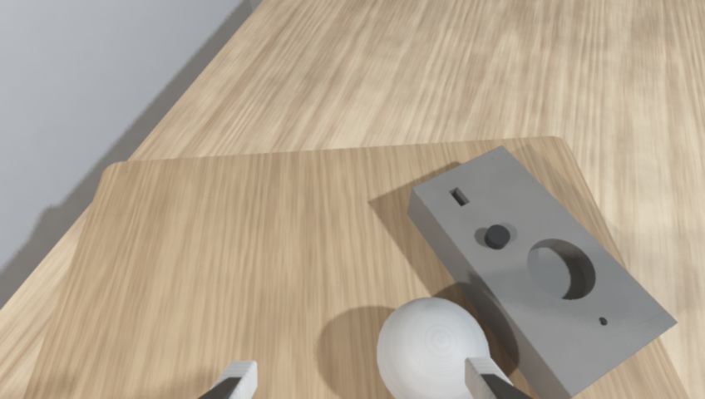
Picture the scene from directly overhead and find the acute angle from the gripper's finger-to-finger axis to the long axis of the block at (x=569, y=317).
62 degrees
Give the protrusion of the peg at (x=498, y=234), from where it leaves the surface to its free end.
0.8 cm
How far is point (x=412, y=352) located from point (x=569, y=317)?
10.1 cm
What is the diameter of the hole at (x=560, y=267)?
4.2 cm
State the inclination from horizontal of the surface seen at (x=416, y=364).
34 degrees
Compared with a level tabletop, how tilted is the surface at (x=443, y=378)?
36 degrees
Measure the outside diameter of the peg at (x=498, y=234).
1.5 cm
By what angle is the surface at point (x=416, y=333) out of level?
23 degrees
